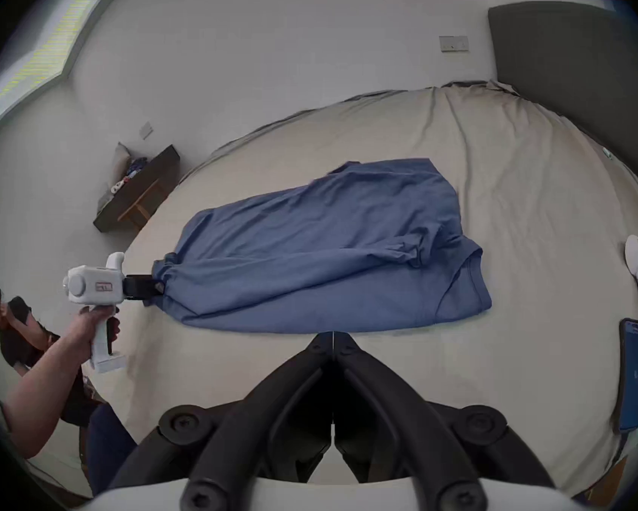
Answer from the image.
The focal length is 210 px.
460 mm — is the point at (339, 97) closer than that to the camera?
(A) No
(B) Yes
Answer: A
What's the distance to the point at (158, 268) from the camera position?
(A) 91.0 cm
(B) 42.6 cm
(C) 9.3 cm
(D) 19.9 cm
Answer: B
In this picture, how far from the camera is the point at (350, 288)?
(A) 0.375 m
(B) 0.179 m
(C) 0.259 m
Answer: C
